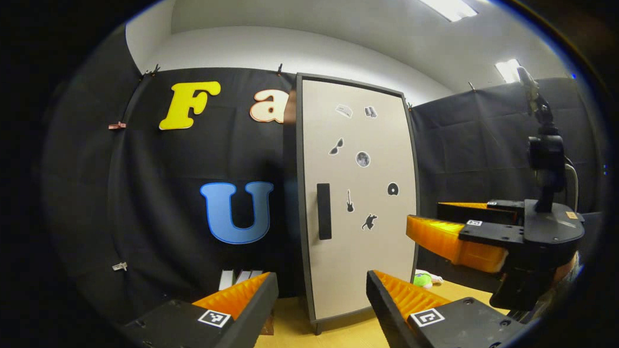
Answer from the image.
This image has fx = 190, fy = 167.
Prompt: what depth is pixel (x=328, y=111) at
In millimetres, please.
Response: 527

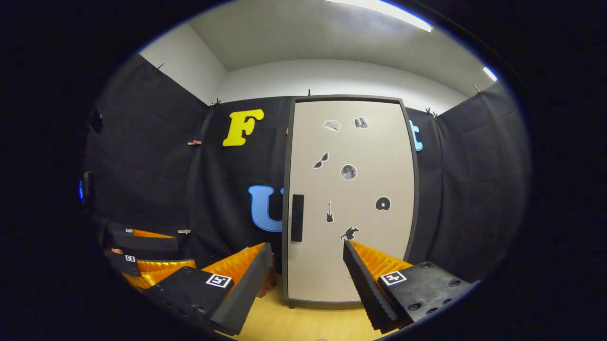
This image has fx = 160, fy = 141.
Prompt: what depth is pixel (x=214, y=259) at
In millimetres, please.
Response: 839

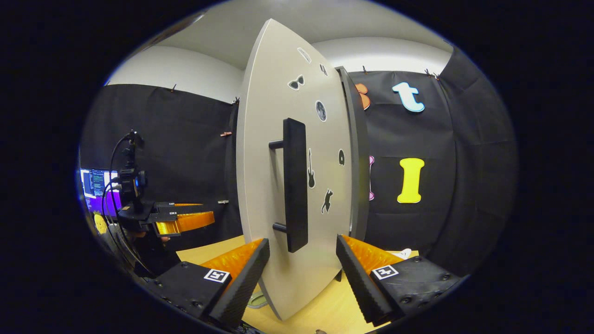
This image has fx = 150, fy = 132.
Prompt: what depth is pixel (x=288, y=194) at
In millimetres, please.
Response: 127

